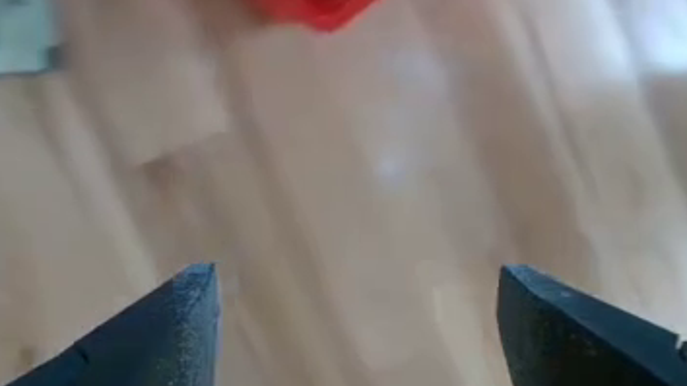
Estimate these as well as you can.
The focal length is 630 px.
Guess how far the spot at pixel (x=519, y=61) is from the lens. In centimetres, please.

In camera coordinates, the spot at pixel (x=519, y=61) has a depth of 26.7 cm.

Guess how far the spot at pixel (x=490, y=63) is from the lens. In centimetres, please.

In camera coordinates, the spot at pixel (x=490, y=63) has a depth of 26.1 cm.

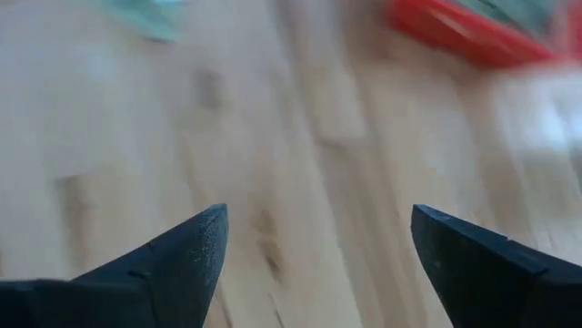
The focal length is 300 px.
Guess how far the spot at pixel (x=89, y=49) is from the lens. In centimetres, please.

In camera coordinates, the spot at pixel (x=89, y=49) has a depth of 20.8 cm.

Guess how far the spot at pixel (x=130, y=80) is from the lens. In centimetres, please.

In camera coordinates, the spot at pixel (x=130, y=80) has a depth of 21.0 cm.

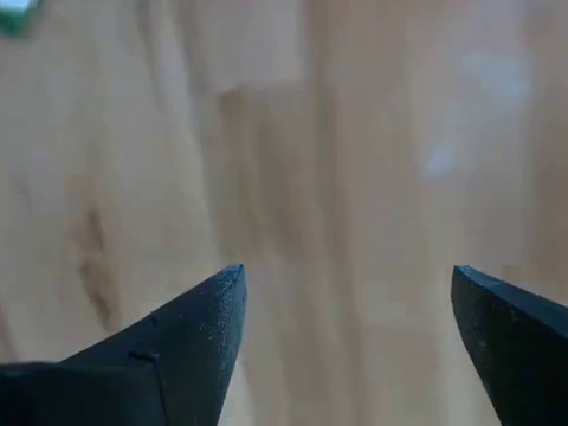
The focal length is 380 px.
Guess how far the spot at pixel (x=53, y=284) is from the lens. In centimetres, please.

In camera coordinates, the spot at pixel (x=53, y=284) has a depth of 16.7 cm.

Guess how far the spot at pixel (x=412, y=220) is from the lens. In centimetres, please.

In camera coordinates, the spot at pixel (x=412, y=220) has a depth of 15.7 cm.

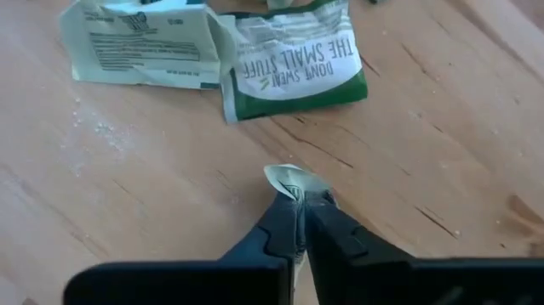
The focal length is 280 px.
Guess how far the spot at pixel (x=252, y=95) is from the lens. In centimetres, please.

In camera coordinates, the spot at pixel (x=252, y=95) has a depth of 9.0 cm.

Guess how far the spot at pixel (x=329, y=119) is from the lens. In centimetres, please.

In camera coordinates, the spot at pixel (x=329, y=119) has a depth of 9.0 cm.

